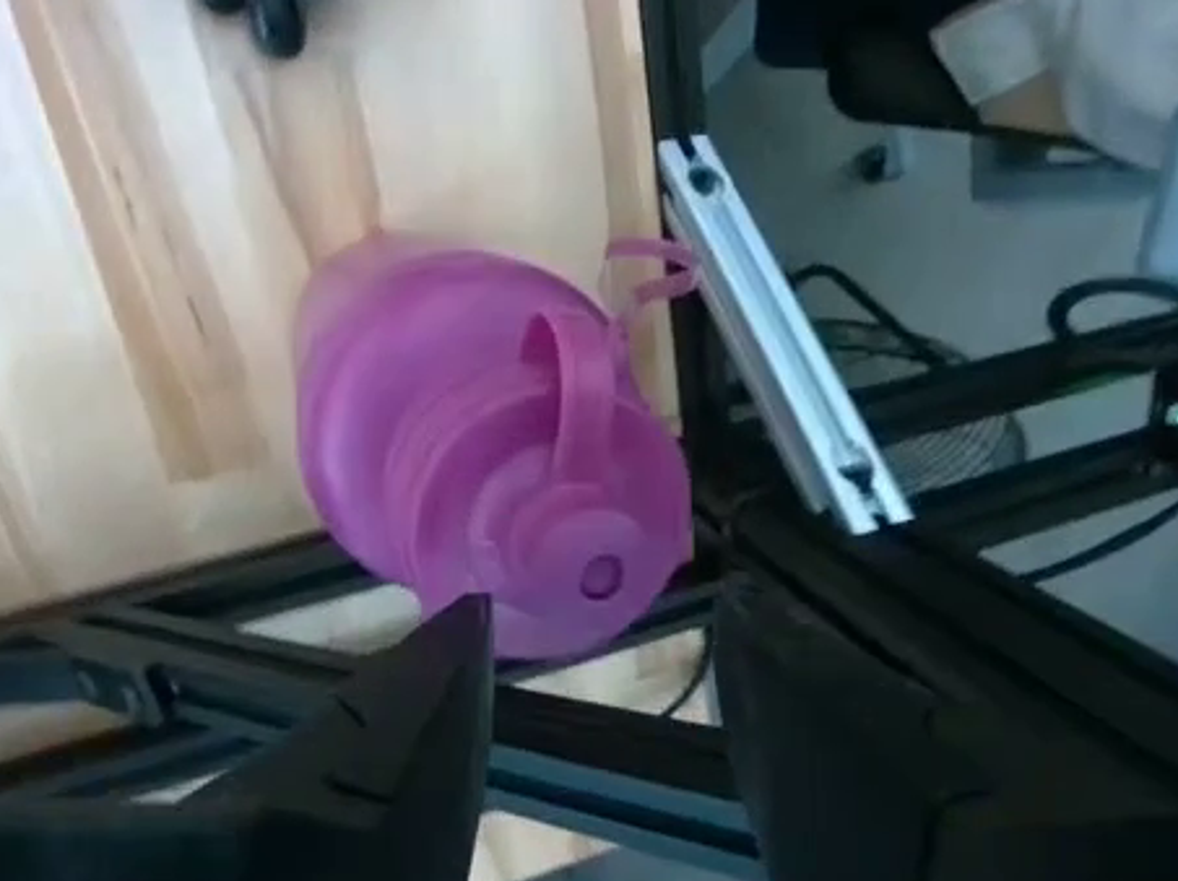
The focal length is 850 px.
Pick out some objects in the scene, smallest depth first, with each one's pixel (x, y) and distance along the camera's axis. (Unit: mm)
1. pink plastic bottle: [471, 419], 130 mm
2. silver metal bar: [807, 411], 251 mm

